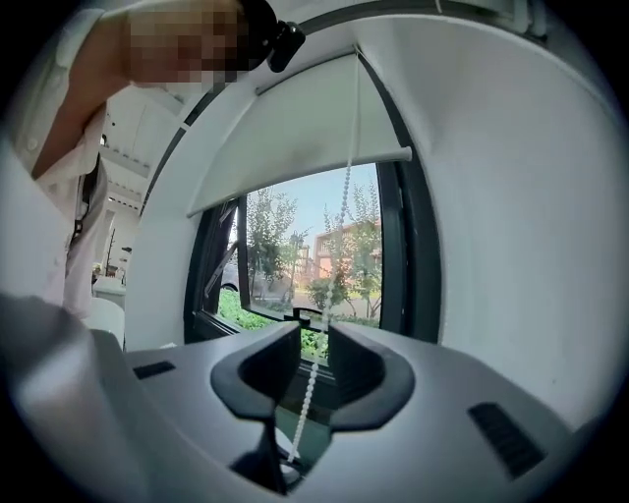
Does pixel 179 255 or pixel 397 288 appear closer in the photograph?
pixel 397 288

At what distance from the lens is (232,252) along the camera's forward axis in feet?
2.266

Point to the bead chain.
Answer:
[318,339]

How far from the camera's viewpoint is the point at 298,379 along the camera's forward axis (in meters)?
0.261

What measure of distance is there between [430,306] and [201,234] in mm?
770

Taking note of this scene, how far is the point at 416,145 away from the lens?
0.742 feet

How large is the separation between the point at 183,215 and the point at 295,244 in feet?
1.600

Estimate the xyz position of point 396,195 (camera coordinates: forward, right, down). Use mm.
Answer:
(264, 164, -103)

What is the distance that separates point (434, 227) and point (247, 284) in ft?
2.462

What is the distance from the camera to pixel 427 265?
0.605 ft

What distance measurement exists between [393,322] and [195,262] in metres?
0.706

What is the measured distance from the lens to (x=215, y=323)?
0.418 m

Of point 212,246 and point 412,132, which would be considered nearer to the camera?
point 412,132

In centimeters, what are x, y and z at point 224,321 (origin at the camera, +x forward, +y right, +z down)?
(43.6, -31.2, 25.9)

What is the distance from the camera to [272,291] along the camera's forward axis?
628 millimetres

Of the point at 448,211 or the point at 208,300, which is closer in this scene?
the point at 448,211

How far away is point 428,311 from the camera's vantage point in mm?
167

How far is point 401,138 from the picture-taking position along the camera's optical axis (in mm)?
250
